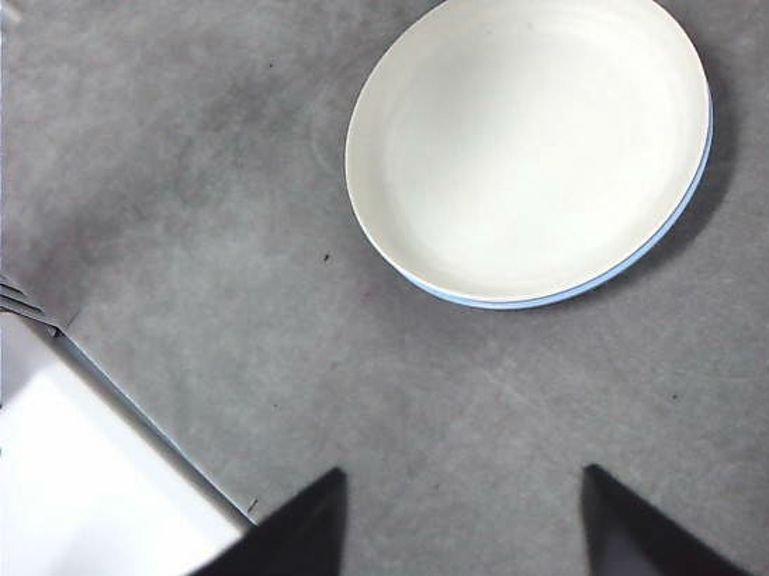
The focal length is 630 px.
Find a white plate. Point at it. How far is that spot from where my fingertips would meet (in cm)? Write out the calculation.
Where the fingertips would meet: at (466, 487), depth ≈ 12.3 cm
White plate: at (529, 136), depth ≈ 37.6 cm
Forward = object depth - fingertip depth = 37.6 - 12.3 = 25.3 cm
Right of the fingertips ≈ 4.0 cm
Down from the fingertips ≈ -14.8 cm
Straight-line distance = sqrt(forward^2 + right^2 + down^2) = sqrt(25.3^2 + 4.0^2 + (-14.8)^2) = 29.6 cm
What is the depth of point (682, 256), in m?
0.330
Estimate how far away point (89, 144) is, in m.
0.526
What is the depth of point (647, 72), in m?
0.353
